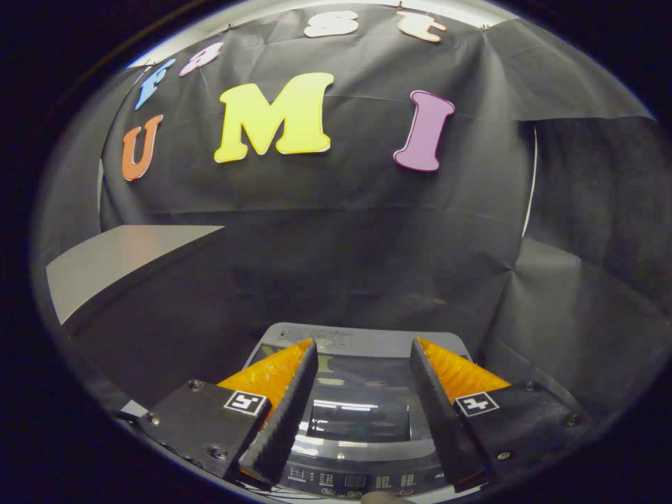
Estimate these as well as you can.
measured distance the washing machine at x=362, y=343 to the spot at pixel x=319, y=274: 41.8 centimetres
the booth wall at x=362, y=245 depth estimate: 69.8 centimetres
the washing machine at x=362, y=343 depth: 34.7 centimetres
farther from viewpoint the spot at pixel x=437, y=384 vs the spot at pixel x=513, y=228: the spot at pixel x=513, y=228
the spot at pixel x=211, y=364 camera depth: 28.5 centimetres
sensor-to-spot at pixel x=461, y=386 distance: 7.4 centimetres
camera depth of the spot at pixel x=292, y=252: 71.0 centimetres
